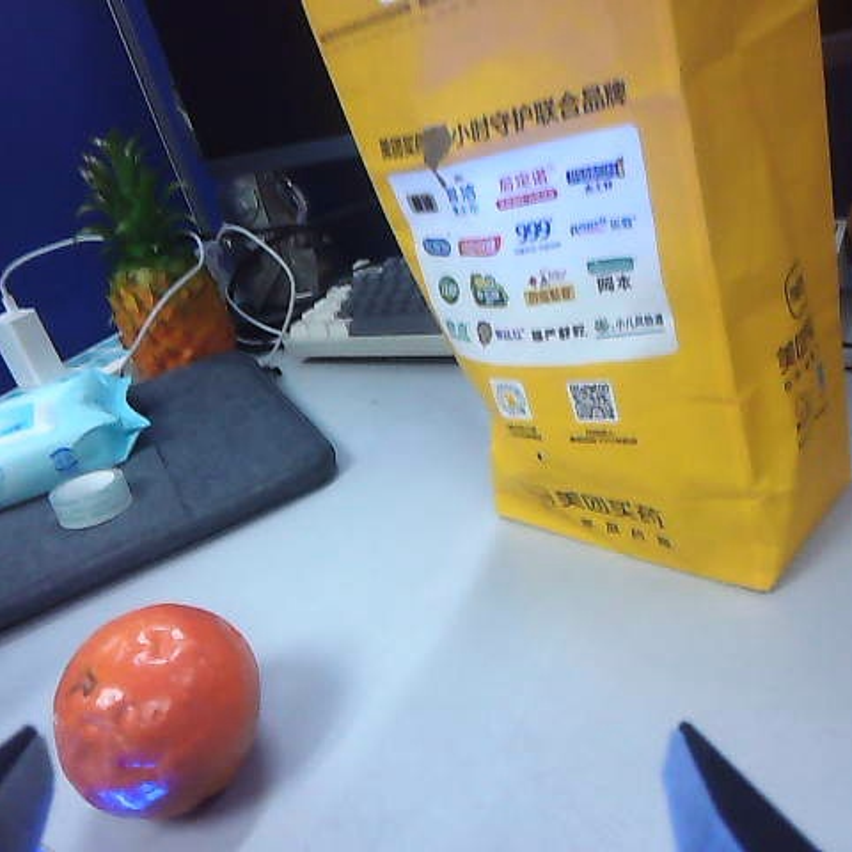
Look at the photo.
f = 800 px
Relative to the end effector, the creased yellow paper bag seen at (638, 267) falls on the right.
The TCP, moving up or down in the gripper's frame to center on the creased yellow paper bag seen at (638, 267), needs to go 23 mm down.
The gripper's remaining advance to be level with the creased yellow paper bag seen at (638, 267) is 220 mm.
